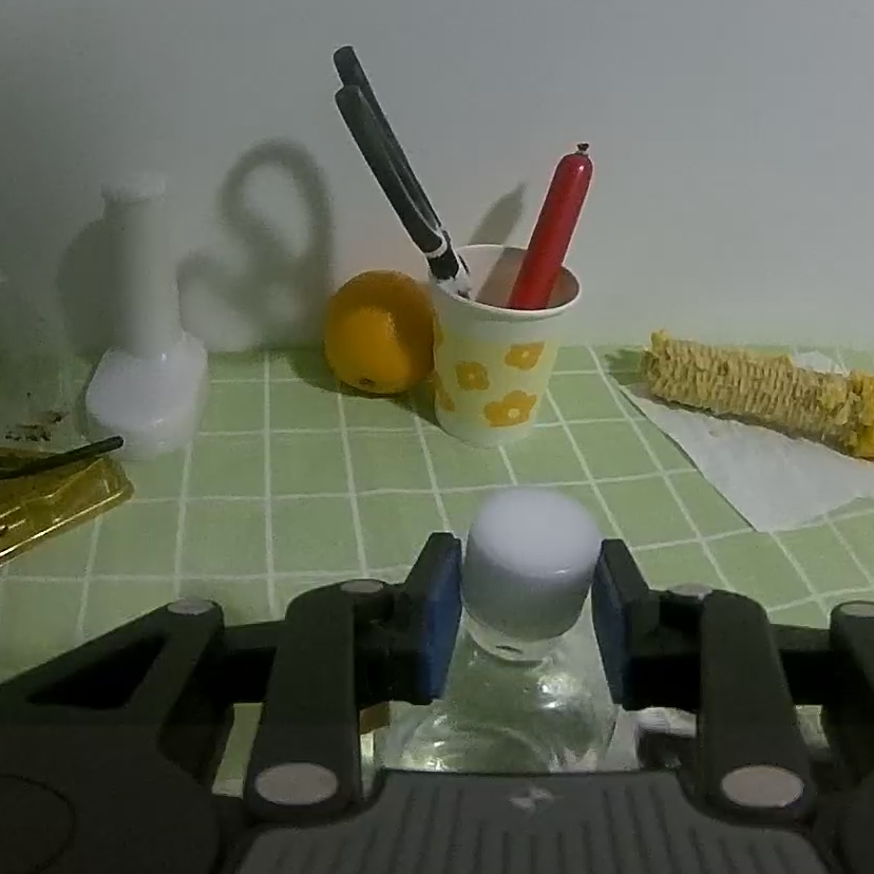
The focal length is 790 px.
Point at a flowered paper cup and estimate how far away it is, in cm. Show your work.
Position in the image: (491, 376)
Opposite edges: (454, 435), (519, 249)
Span in pixels = sqrt((519 - 454)^2 + (435 - 249)^2) = 197 px
True span: about 9.8 cm
Depth = focal length * true span / span in pixels = 790 * 9.8 / 197 = 39.3 cm
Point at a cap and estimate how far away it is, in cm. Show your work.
Position in the image: (532, 548)
Opposite edges: (509, 636), (547, 489)
Span in pixels = sqrt((547 - 509)^2 + (636 - 489)^2) = 152 px
True span: about 2.9 cm
Depth = focal length * true span / span in pixels = 790 * 2.9 / 152 = 15.1 cm
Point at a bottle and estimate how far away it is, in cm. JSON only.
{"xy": [527, 704], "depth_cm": 15.2}
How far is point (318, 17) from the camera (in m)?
0.337
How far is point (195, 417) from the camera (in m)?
0.352
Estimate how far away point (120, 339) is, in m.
0.346
